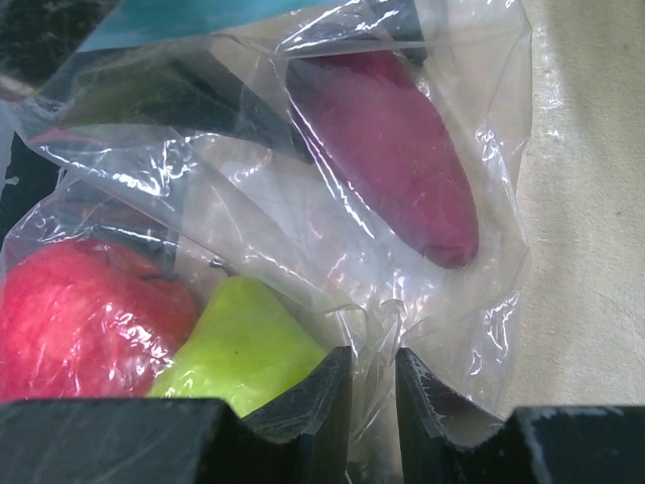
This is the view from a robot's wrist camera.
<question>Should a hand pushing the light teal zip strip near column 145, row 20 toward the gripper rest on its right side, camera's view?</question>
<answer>no</answer>
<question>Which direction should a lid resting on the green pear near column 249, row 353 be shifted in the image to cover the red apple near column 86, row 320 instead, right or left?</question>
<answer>left</answer>
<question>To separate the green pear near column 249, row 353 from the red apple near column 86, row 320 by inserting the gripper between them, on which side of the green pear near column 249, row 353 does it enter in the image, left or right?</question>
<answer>left</answer>
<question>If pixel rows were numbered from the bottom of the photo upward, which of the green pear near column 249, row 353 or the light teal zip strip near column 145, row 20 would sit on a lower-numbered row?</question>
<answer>the green pear</answer>
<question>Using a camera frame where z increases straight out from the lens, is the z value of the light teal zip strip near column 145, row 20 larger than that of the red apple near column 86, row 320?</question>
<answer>no</answer>
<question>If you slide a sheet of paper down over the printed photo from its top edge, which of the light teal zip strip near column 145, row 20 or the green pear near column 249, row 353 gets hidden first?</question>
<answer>the light teal zip strip</answer>
